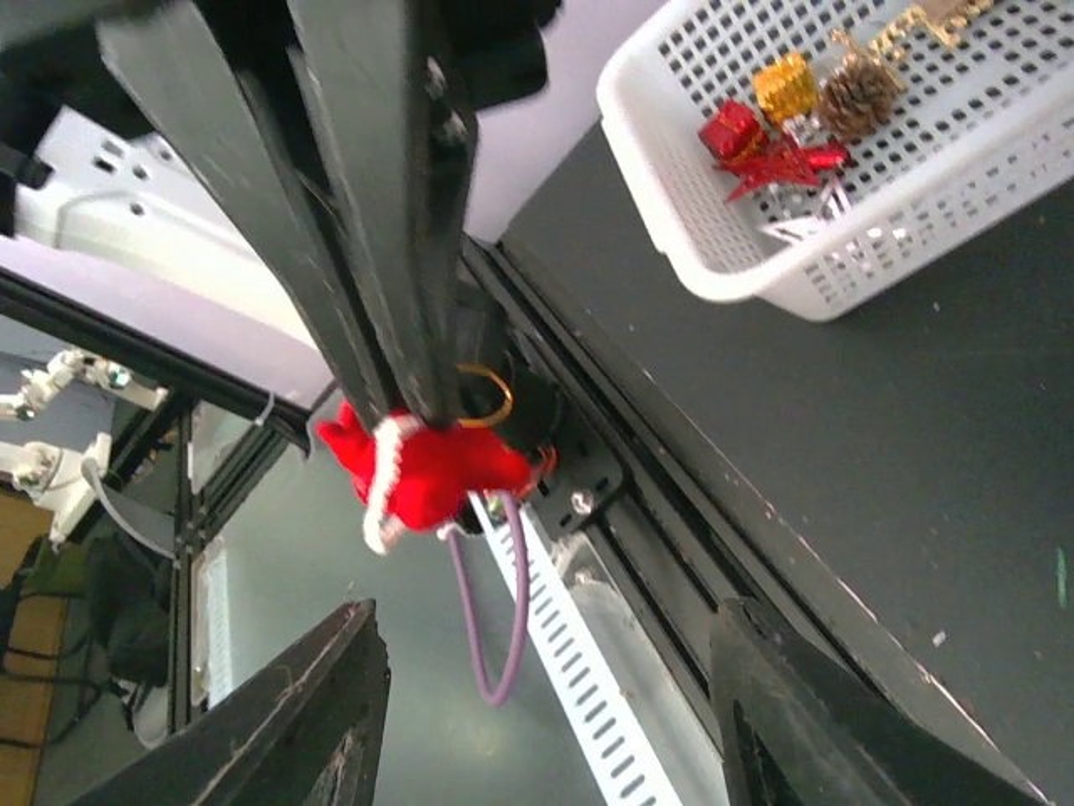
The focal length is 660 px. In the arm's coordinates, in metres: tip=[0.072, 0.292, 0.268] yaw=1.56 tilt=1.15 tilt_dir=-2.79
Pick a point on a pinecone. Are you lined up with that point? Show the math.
Pinecone: at (860, 96)
Going straight down, the gripper lands at: (948, 759)
Gap right in the image ≈ 0.065 m, after correcting for the viewing angle (in raw pixels, the point is left of the landing spot)
Gap up in the image ≈ 0.350 m
Image right, in the arm's axes = (cos(yaw), sin(yaw)) = (cos(1.56), sin(1.56)) = (0.011, 1.000)
Image up, in the arm's axes = (-sin(yaw), cos(yaw)) = (-1.000, 0.011)
Move = gap right * image right + gap up * image up = 0.065 * (0.011, 1.000) + 0.350 * (-1.000, 0.011) = (-0.349, 0.069) m
Target = tip + move = (0.072, 0.292) + (-0.349, 0.069) = (-0.277, 0.361) m
Length of the move = sqrt((-0.349)^2 + 0.069^2) = 0.356 m
Lined up (within 0.02 m)? 0.356 >= 0.02, so no
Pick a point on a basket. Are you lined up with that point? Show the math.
Basket: at (975, 143)
Going straight down, the gripper lands at: (948, 759)
Gap right in the image ≈ 0.093 m
Gap up in the image ≈ 0.202 m
Image right, in the arm's axes = (cos(yaw), sin(yaw)) = (cos(1.56), sin(1.56)) = (0.011, 1.000)
Image up, in the arm's axes = (-sin(yaw), cos(yaw)) = (-1.000, 0.011)
Move = gap right * image right + gap up * image up = 0.093 * (0.011, 1.000) + 0.202 * (-1.000, 0.011) = (-0.201, 0.095) m
Target = tip + move = (0.072, 0.292) + (-0.201, 0.095) = (-0.129, 0.387) m
Length of the move = sqrt((-0.201)^2 + 0.095^2) = 0.222 m
Lined up (within 0.02 m)? 0.222 >= 0.02, so no
